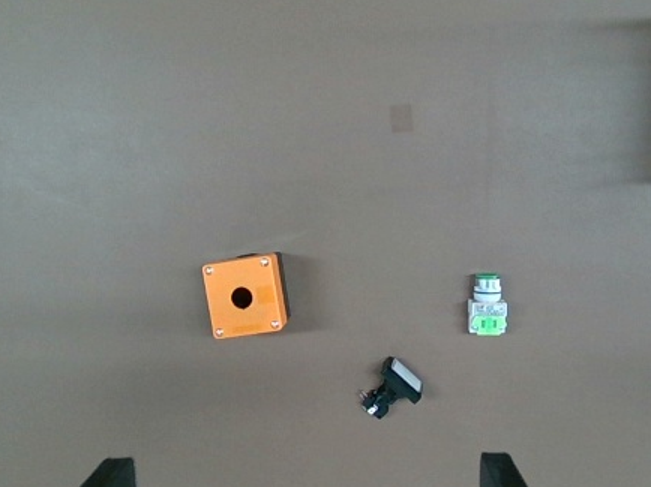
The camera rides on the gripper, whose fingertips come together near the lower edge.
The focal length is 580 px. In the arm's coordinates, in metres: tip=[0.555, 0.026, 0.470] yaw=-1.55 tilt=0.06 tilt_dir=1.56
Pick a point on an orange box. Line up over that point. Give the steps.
Orange box: pixel (245, 286)
Spot straight below the gripper: (366, 268)
Gap right in the image ≈ -0.120 m
Gap up in the image ≈ -0.010 m
Image right, in the arm's axes = (cos(yaw), sin(yaw)) = (cos(-1.55), sin(-1.55)) = (0.021, -1.000)
Image up, in the arm's axes = (-sin(yaw), cos(yaw)) = (1.000, 0.021)
Move = gap right · image right + gap up · image up = -0.120 · (0.021, -1.000) + (-0.010) · (1.000, 0.021) = (-0.013, 0.120) m
New position = tip + move = (0.555, 0.026) + (-0.013, 0.120) = (0.542, 0.146) m
Distance to move = √((-0.013)² + 0.120²) = 0.121 m
Already lined up (within 0.02 m)? 0.121 ≥ 0.02, so no
